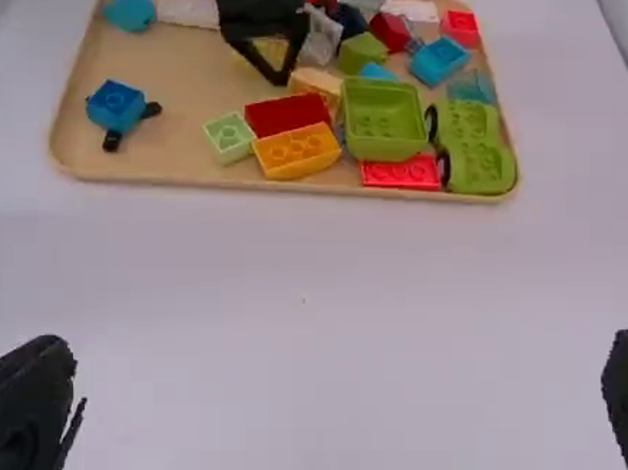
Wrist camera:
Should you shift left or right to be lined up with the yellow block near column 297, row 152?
left
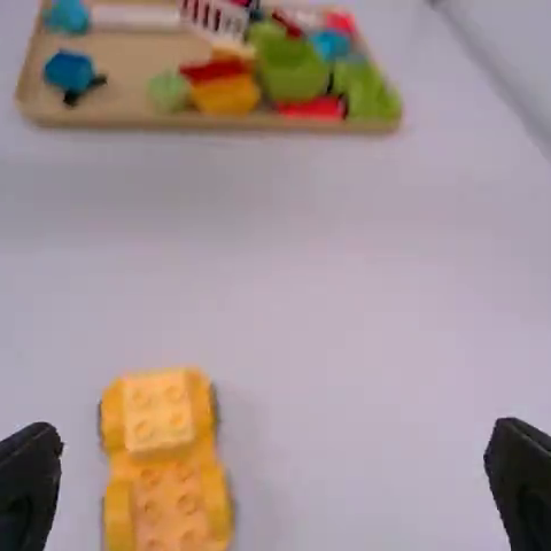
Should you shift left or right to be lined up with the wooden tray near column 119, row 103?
left
